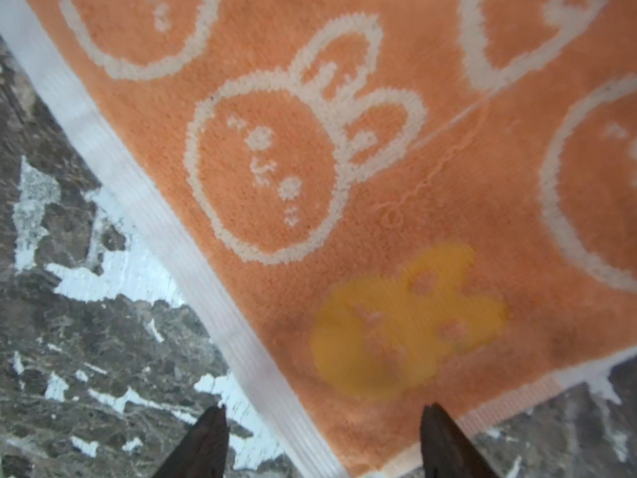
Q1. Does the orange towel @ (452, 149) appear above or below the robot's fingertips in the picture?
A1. above

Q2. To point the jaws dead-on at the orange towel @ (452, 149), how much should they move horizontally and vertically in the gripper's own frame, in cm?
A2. right: 3.6 cm / up: 6.4 cm

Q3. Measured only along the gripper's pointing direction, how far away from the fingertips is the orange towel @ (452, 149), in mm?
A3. around 29 mm

